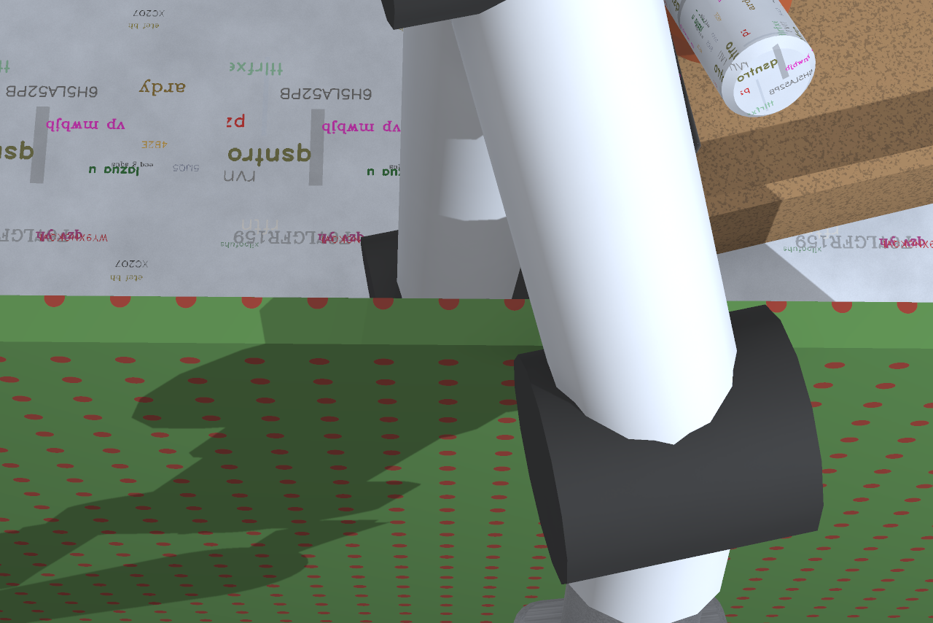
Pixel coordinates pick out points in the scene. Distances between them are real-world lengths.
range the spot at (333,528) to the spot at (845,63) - 57.1 cm.
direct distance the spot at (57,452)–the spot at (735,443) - 37.5 cm.
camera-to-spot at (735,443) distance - 71.1 cm.
